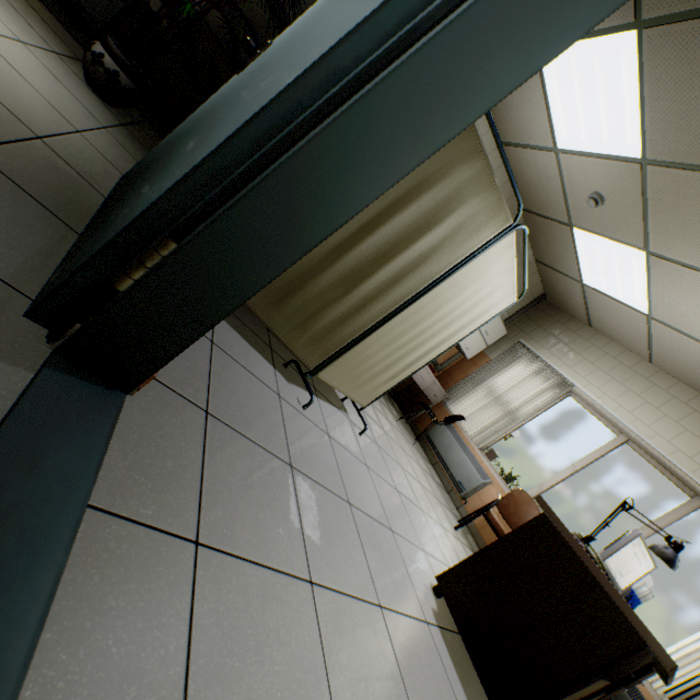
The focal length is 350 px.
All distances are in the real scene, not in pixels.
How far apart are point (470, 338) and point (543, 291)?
1720 mm

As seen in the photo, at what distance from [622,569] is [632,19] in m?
3.84

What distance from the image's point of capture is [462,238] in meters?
2.07

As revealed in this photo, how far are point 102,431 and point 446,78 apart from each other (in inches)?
45.1

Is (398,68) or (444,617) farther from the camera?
(444,617)

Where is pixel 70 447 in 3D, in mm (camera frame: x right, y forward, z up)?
(-605, 758, -212)

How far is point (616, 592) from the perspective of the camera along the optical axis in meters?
1.66

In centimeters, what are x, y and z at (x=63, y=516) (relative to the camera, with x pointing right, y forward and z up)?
(-54, 67, -32)

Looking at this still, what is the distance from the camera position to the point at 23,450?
0.68m

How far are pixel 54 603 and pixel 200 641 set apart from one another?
0.32 meters

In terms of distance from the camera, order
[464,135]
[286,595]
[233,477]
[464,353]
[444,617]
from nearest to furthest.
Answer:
[286,595], [233,477], [464,135], [444,617], [464,353]

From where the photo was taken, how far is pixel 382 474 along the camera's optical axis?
2.82 m

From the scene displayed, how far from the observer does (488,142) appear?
4.52 metres

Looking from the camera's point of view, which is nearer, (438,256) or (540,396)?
(438,256)

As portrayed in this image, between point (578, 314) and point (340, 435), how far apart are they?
197 inches

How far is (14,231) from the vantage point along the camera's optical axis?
41.4 inches

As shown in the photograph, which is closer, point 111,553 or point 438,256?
point 111,553

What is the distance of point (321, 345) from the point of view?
221 centimetres

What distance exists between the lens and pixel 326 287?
2.03m

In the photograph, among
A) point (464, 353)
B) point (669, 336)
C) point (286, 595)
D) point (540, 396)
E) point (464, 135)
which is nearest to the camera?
point (286, 595)

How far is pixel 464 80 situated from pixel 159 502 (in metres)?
1.25

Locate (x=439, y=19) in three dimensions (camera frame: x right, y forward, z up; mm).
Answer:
(193, 759, 717)

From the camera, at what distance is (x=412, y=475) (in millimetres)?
3820
